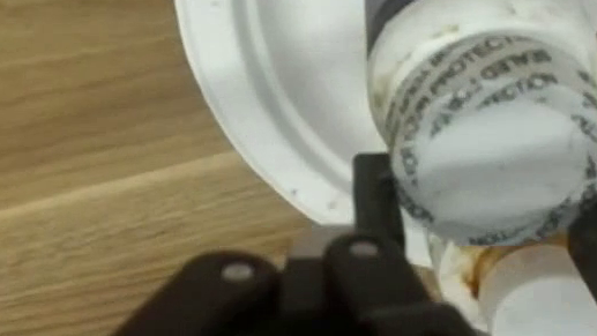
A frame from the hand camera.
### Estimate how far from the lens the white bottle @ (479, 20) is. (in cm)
15.8 centimetres

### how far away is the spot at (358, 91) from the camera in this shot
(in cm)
26.2 centimetres

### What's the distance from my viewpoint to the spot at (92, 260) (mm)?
309 millimetres

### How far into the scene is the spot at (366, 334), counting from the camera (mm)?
102 millimetres

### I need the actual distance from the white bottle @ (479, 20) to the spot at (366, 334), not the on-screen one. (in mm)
78 millimetres

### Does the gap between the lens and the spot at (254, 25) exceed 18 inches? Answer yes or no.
no

